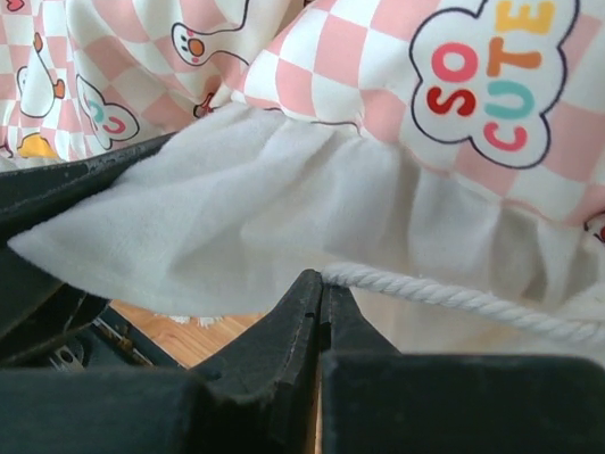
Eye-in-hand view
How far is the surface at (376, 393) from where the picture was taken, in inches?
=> Close to 1.3 inches.
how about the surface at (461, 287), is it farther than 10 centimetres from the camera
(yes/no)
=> yes
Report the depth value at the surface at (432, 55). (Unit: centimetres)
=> Its depth is about 11.2 centimetres.
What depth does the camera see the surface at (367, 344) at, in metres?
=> Roughly 0.089 metres from the viewpoint.
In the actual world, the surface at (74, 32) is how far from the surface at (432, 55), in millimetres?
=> It's about 131 millimetres.
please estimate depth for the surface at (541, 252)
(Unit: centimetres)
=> Roughly 13.0 centimetres.
